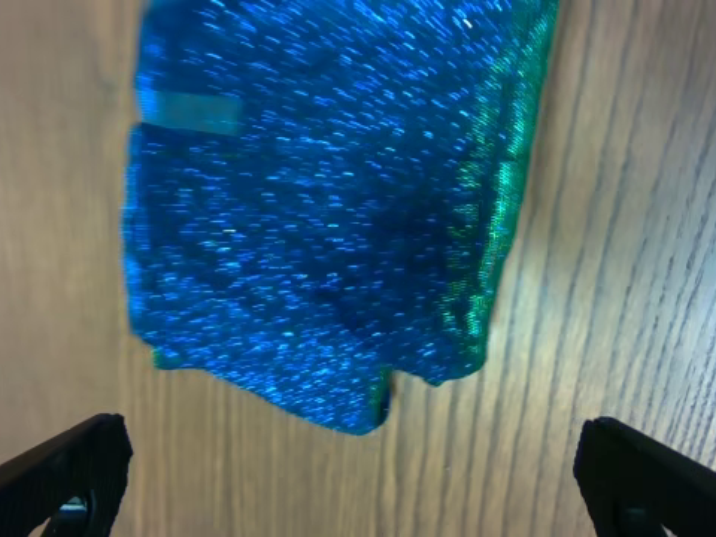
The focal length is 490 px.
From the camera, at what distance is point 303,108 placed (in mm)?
197

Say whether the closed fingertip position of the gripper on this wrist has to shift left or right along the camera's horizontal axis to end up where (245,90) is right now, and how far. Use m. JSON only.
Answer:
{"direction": "left", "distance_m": 0.045}

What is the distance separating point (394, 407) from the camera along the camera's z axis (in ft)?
0.77

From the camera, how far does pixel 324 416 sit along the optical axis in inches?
8.52

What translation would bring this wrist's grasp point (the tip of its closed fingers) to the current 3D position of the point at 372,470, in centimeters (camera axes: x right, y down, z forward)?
(0.9, 7.0, 15.4)

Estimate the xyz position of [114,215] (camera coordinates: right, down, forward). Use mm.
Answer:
(-131, -28, 257)

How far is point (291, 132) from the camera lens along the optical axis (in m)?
0.20

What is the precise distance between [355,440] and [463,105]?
0.17 meters

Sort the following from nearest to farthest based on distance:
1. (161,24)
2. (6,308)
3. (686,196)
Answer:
(686,196), (161,24), (6,308)

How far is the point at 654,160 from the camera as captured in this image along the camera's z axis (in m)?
0.18

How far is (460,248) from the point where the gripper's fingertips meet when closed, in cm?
11.5

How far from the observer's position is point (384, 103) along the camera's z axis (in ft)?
0.62

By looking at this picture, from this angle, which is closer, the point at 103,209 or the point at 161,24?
the point at 161,24

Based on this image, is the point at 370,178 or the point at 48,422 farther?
the point at 48,422

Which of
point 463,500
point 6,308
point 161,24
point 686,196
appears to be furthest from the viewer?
point 6,308

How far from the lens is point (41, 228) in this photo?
27.6 centimetres

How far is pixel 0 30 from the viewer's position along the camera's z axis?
249 millimetres

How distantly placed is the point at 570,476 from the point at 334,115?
18.8 centimetres

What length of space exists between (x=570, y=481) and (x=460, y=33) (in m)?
0.20

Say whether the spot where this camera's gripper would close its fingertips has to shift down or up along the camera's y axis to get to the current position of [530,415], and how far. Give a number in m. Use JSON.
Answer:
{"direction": "down", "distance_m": 0.031}

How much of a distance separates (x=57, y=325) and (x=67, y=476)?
10.08 inches

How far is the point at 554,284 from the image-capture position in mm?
198

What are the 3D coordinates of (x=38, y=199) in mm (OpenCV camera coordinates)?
(-182, -39, 270)

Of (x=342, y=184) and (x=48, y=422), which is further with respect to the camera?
(x=48, y=422)

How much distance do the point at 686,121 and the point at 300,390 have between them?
18.2 cm

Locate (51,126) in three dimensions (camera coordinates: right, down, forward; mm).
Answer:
(-164, -76, 255)

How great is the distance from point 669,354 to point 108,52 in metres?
0.29
